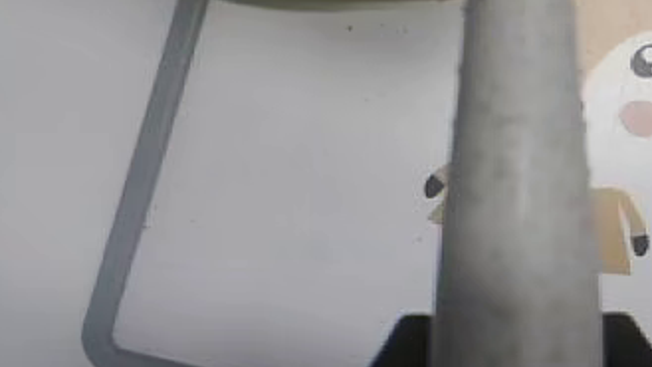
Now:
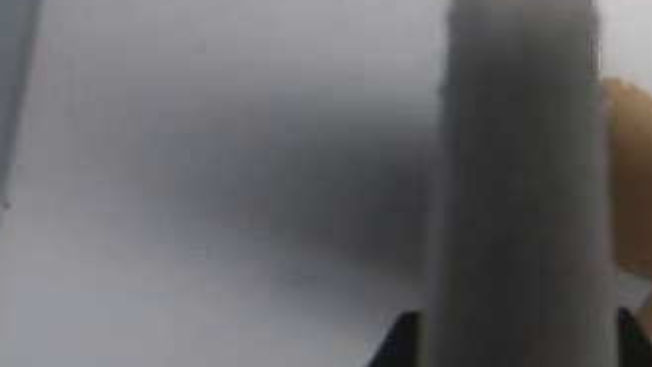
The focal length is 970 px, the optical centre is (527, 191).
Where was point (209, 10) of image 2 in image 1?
[270, 119]
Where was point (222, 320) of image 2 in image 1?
[271, 284]
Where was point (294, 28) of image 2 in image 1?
[316, 127]
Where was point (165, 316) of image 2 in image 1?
[237, 284]
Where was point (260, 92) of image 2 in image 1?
[297, 160]
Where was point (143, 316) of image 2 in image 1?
[224, 285]
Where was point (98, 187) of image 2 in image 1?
[202, 214]
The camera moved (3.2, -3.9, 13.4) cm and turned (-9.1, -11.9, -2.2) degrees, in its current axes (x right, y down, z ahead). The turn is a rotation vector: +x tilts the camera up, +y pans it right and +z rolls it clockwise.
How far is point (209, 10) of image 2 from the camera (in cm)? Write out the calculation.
In image 1: (270, 119)
Lens distortion: small
With the camera's turn undone = (270, 119) rotated by (9.1, 11.9, 2.2) degrees = (480, -41)
Shift in x = 480 - 209 = 271 px
Pixels from centre = 480 - 527 = -47 px
Depth = (focal length * move right - pixels from centre * move ahead) / shift = (970 * 3.2 - (-47) * 13.4) / 271 = (3104 - (-629.8)) / 271 = 3733.8 / 271 = 13.8 cm
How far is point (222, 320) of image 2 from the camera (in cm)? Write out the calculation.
In image 1: (271, 284)
Lens distortion: small
With the camera's turn undone = (271, 284) rotated by (9.1, 11.9, 2.2) degrees = (478, 123)
Shift in x = 478 - 222 = 256 px
Pixels from centre = 478 - 527 = -49 px
Depth = (focal length * move right - pixels from centre * move ahead) / shift = (970 * 3.2 - (-49) * 13.4) / 256 = (3104 - (-656.6)) / 256 = 3760.6 / 256 = 14.7 cm
